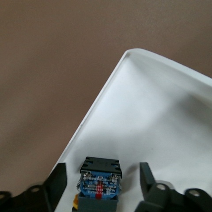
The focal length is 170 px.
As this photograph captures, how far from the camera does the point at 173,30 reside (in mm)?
355

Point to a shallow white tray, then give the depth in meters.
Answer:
(104, 88), 0.170 meters

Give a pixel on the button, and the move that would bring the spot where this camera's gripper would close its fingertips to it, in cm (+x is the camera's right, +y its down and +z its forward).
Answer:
(100, 183), offset (-0.2, 0.5, -2.1)

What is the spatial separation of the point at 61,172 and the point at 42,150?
0.272 metres

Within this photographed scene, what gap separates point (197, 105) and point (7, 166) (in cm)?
41.5

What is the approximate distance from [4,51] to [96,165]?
0.344 metres

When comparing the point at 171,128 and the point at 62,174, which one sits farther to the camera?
the point at 171,128

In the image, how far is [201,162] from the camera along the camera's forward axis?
0.550 ft

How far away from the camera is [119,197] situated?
175mm

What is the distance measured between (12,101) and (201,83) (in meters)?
0.377

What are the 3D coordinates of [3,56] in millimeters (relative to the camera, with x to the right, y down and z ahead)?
(-218, -107, 372)

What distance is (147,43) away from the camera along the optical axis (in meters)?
0.360

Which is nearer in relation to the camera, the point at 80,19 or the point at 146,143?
the point at 146,143

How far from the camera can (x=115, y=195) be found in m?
0.146

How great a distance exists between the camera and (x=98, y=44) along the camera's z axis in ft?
1.195

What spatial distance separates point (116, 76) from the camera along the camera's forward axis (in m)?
0.167

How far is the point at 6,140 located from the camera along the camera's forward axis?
0.391m

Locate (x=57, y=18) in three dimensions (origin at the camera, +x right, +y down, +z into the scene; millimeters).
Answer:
(-102, -183, 361)

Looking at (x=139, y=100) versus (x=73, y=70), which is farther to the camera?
(x=73, y=70)
